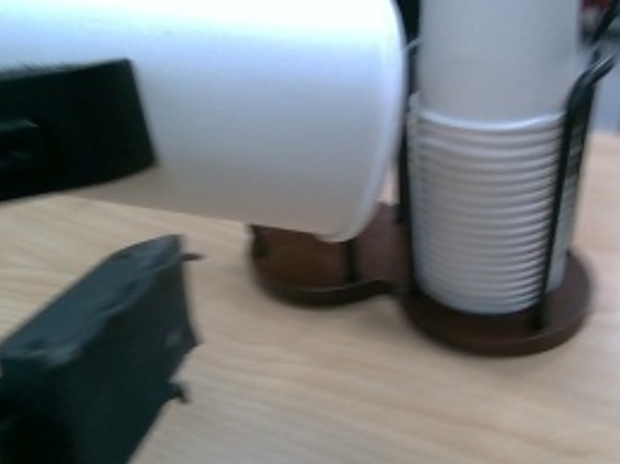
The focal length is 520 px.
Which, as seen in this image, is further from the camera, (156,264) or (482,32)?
(482,32)

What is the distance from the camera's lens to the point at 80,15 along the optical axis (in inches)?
4.37

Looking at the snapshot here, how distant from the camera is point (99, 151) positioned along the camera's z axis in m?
0.104

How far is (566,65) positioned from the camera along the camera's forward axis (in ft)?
0.632

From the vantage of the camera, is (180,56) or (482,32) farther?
(482,32)

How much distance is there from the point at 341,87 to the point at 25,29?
0.065 meters

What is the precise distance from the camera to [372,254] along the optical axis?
0.995 feet

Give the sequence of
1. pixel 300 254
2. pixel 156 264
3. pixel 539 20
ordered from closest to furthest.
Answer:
pixel 156 264
pixel 539 20
pixel 300 254

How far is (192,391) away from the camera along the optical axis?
252mm

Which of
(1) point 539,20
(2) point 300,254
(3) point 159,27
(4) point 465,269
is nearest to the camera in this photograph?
(3) point 159,27

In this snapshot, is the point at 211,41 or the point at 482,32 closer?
the point at 211,41

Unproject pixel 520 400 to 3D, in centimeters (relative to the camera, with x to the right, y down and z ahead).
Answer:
(9.1, 7.3, 21.5)

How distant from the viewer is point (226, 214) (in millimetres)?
141

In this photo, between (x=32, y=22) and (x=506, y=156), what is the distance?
0.164 m

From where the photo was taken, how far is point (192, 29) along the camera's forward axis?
4.57 inches

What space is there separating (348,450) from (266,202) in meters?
0.124

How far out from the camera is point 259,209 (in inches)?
5.47

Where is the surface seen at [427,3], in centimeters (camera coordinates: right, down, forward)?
(4.8, -9.3, 20.6)

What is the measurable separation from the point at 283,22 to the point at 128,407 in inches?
3.48

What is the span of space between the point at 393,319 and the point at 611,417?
11.1 centimetres

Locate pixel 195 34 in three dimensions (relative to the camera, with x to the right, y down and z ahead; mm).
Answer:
(-24, -43, 116)

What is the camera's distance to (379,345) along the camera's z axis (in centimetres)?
25.7

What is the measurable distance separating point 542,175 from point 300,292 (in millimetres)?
143
